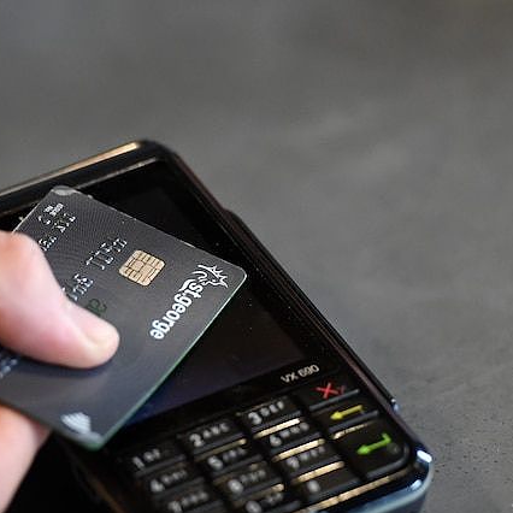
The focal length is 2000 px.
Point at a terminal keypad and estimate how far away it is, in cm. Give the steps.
Location: (266, 460)
Edges: (139, 494), (394, 426)
Span in the image = sqrt((394 - 139)**2 + (494 - 426)**2) = 264 px
Actual span ~ 6.6 cm
Distance from the camera = focal length * actual span / span in the image = 2000 * 6.6 / 264 = 50.0 cm
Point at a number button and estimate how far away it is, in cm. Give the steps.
Location: (149, 458)
Edges: (121, 466), (178, 448)
Span in the image = sqrt((178 - 121)**2 + (466 - 448)**2) = 60 px
Actual span ~ 1.5 cm
Distance from the camera = focal length * actual span / span in the image = 2000 * 1.5 / 60 = 50.0 cm
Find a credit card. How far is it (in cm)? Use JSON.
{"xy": [111, 290], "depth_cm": 52.7}
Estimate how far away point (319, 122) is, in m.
0.665
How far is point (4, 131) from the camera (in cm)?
67.4
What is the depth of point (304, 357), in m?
0.523
